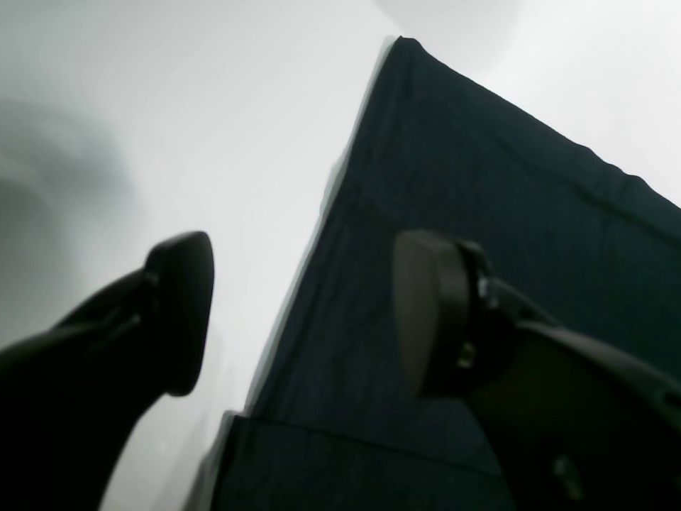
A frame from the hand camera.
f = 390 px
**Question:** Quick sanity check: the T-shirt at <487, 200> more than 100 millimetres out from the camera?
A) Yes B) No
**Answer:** A) Yes

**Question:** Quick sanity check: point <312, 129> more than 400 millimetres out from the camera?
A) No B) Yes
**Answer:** A) No

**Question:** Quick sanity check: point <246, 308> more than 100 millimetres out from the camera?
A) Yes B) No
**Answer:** A) Yes

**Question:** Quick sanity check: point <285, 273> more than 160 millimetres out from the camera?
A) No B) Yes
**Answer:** B) Yes

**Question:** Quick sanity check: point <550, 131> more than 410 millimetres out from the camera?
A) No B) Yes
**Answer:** A) No

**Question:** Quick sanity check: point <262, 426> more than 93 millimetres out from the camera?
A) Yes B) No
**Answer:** A) Yes

